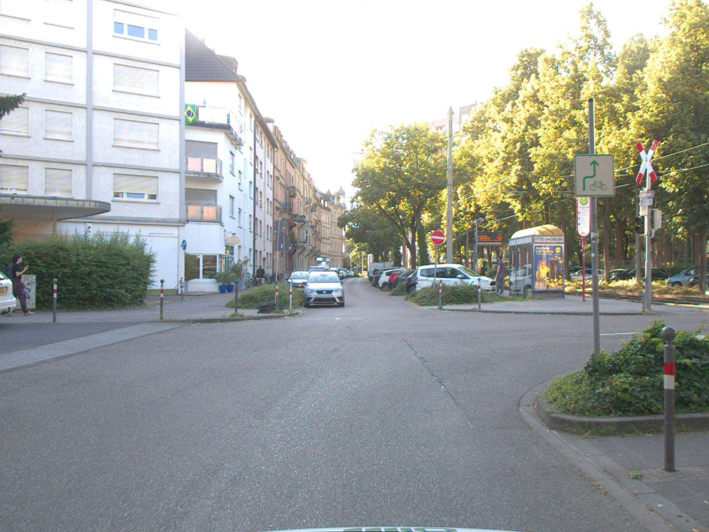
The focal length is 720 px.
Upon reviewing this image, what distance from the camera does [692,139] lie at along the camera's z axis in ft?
111

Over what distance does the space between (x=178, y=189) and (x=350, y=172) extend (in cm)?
1578

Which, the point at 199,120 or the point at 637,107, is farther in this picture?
the point at 199,120

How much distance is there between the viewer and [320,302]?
3011 centimetres

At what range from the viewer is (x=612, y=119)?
3867cm

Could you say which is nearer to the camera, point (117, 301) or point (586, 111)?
point (117, 301)

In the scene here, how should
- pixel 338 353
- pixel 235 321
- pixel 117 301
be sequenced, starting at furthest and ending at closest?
pixel 117 301
pixel 235 321
pixel 338 353

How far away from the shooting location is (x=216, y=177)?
4739 centimetres

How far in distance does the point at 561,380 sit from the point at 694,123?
1473 inches

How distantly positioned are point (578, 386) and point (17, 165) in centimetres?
3602

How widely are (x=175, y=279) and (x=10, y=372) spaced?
3128cm

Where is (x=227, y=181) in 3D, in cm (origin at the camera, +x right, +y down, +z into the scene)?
(-867, -550, 4915)

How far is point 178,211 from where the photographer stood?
137ft

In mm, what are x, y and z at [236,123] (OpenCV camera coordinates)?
(-8288, -9534, 50349)

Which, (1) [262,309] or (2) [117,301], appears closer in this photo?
(1) [262,309]

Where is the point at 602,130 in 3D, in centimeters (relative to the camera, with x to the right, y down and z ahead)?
(1368, -714, 3927)

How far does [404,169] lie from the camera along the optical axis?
49.7 m

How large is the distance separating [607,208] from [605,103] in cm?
983

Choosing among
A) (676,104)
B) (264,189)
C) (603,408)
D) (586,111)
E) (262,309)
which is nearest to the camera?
(603,408)

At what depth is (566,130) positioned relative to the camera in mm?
46403

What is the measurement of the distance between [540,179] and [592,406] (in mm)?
41828

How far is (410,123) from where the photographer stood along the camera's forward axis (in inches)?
2001

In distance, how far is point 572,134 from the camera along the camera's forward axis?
44.9 meters
